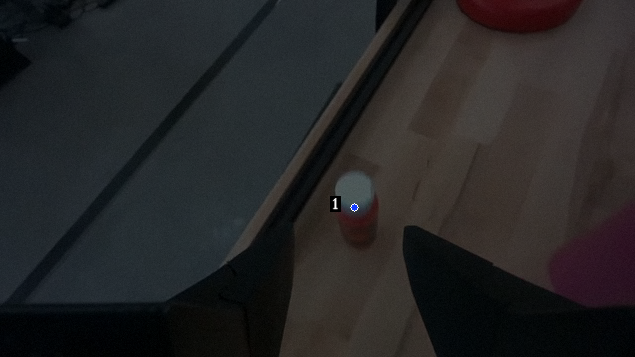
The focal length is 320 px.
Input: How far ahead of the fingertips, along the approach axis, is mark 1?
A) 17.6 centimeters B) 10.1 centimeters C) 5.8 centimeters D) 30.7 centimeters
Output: B
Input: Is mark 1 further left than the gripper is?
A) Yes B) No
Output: B
